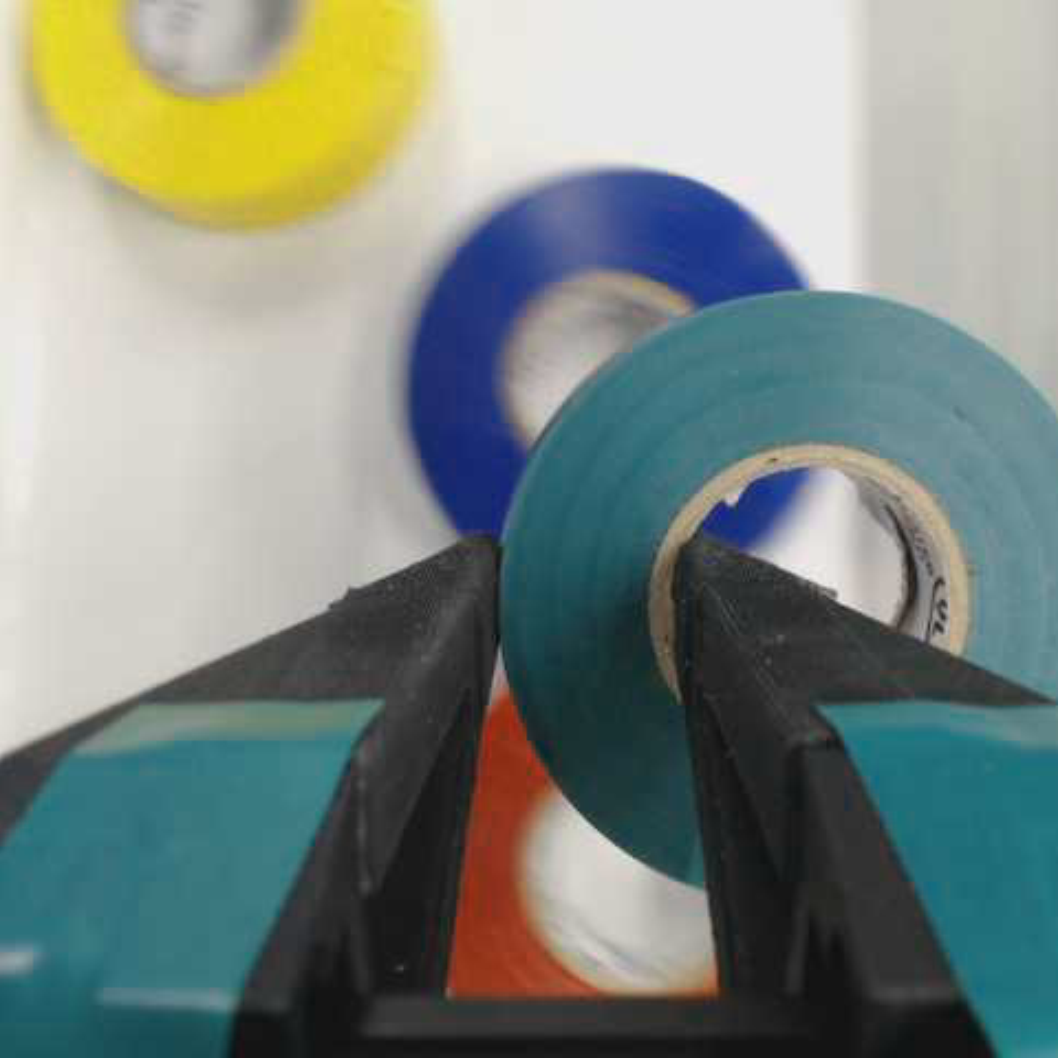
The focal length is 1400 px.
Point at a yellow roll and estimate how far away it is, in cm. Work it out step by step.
Position in the image: (250, 142)
Endpoints: (51, 113), (411, 113)
Span in pixels = 411 − 51 = 360 px
True span ≈ 6.6 cm
Distance from the camera = focal length × true span ÷ span in pixels = 1400 × 6.6 ÷ 360 = 25.7 cm
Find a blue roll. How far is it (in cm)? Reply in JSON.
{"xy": [662, 230], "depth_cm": 23.7}
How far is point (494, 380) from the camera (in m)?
0.237
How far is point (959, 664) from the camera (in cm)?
10.9
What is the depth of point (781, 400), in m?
0.142
